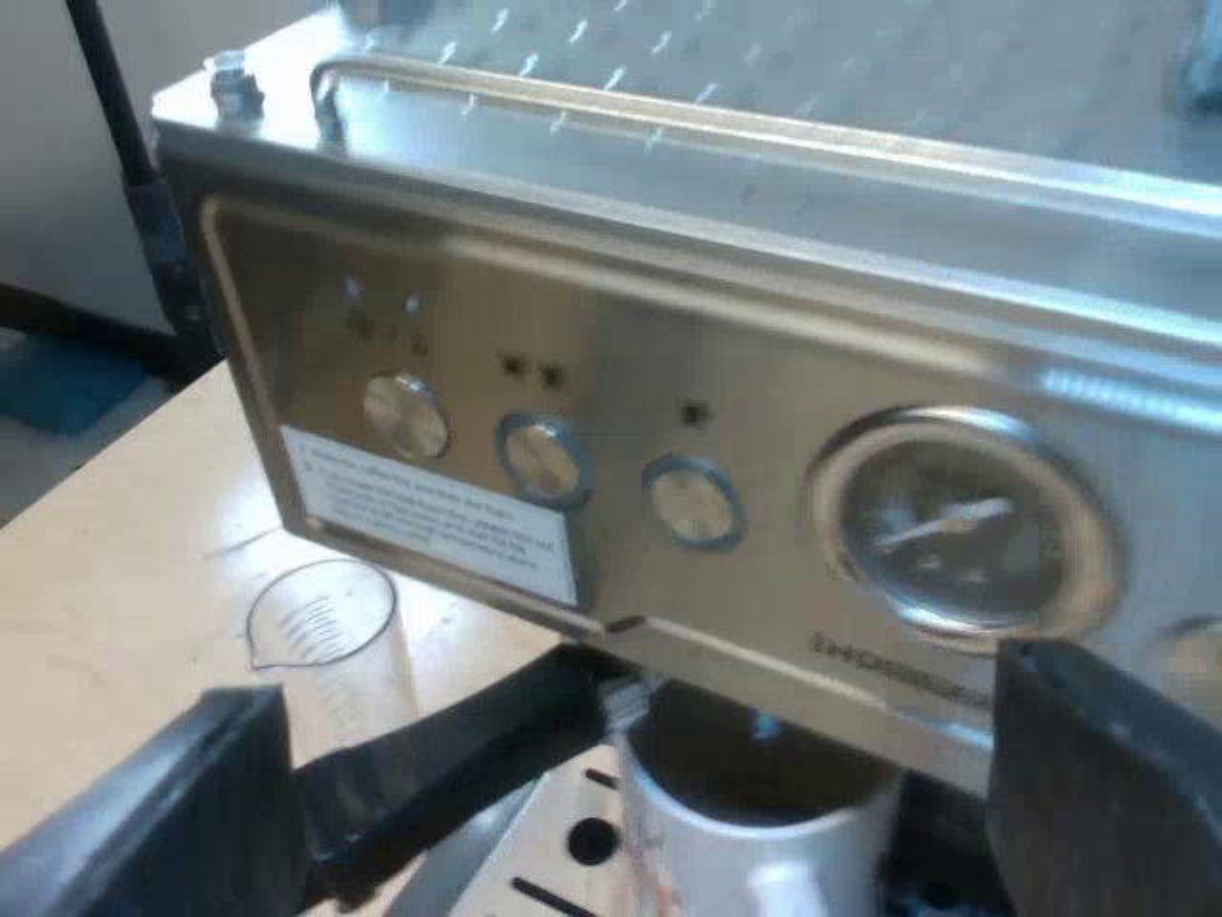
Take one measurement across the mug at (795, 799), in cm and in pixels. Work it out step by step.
True span ≈ 7.2 cm
Endpoints: (623, 799), (898, 799)
Span in the image = 898 - 623 = 275 px
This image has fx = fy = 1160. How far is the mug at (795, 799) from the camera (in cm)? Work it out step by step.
Depth = focal length · true span / span in the image = 1160 · 7.2 / 275 = 30.4 cm
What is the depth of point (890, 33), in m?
0.218
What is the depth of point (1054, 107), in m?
0.189
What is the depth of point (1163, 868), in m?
0.081
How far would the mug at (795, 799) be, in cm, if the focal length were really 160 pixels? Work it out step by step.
Depth = focal length · true span / span in the image = 160 · 7.2 / 275 = 4.2 cm
